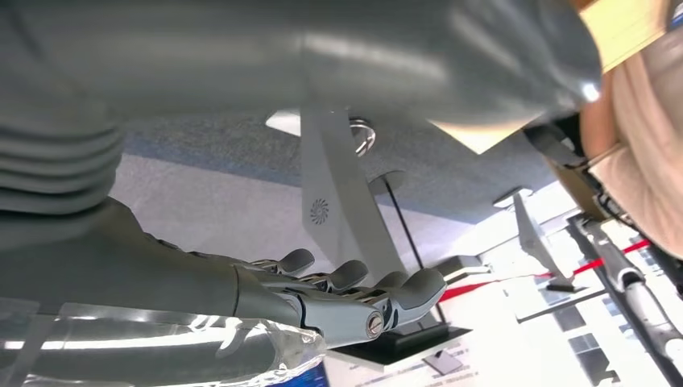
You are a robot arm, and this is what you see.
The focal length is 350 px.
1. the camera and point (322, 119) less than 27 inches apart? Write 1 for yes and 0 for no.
0
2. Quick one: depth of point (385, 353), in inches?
35.4 inches
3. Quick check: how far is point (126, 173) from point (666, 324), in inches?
99.6 inches
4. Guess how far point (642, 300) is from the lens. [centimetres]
146.5 centimetres
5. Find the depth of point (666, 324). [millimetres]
1413 millimetres
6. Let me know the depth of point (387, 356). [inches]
34.3 inches
